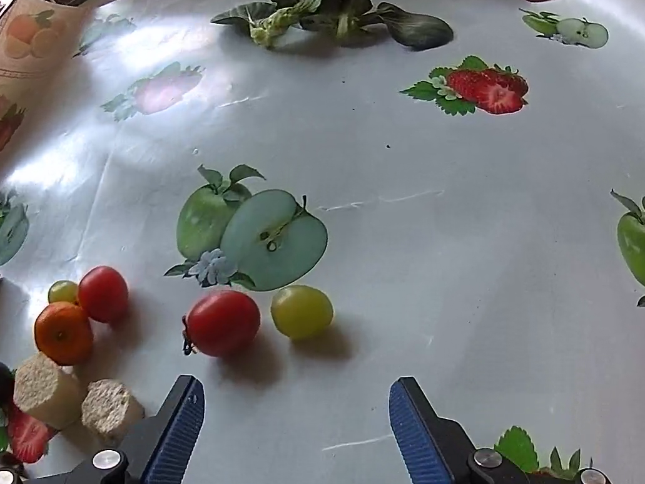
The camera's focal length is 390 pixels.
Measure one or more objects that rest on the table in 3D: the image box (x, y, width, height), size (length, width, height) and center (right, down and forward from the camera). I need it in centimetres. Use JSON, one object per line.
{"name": "red tomato", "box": [184, 290, 77, 67], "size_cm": [3.8, 2.3, 2.4], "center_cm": [-4.5, 4.0, 16.6]}
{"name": "red tomato", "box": [78, 265, 51, 58], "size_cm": [2.8, 2.5, 2.3], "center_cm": [-12.0, 2.9, 18.9]}

